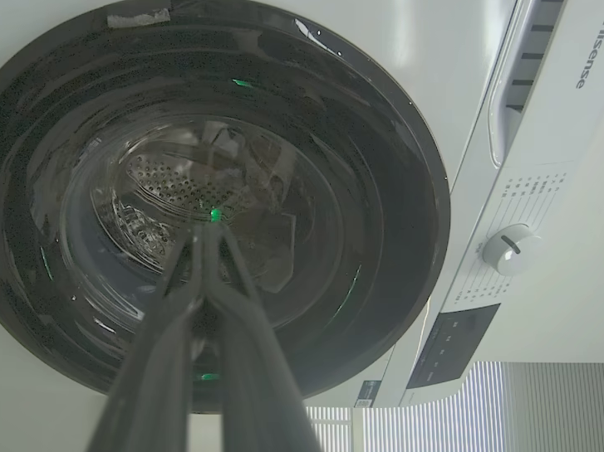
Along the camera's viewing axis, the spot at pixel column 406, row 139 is 14.7 inches out.
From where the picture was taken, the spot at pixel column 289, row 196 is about 17.9 inches away.
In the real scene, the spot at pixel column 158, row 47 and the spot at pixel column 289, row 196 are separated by 8.4 inches, point to point.
